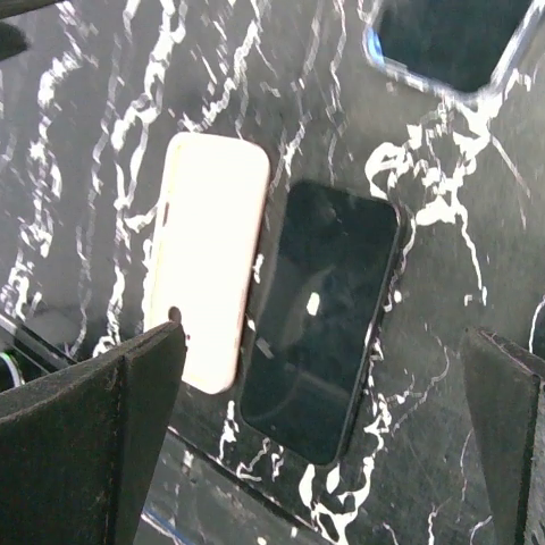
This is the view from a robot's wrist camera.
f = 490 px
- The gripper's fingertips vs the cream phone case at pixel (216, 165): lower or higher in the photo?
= lower
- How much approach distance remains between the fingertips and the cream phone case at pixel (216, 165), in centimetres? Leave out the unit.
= 16.2
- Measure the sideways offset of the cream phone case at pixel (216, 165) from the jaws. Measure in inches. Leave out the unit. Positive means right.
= -2.7
